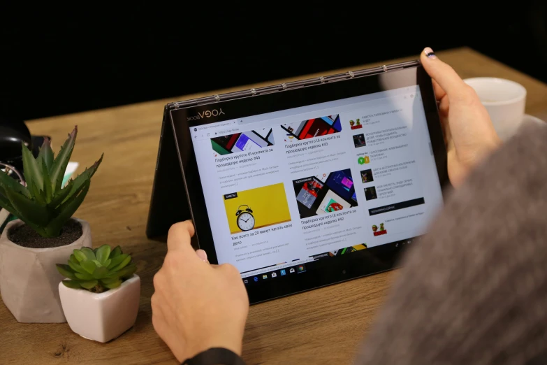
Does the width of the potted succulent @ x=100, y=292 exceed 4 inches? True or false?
False.
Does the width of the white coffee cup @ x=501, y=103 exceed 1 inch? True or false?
True.
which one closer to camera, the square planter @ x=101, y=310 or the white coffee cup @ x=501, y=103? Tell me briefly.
Going with the square planter.
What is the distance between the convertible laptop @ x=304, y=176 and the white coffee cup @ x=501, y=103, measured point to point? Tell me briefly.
Roughly 10.4 inches in a straight line.
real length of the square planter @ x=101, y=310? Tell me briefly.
About 2.7 inches, I think.
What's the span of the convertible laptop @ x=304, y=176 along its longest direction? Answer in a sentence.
It's 11.5 inches long.
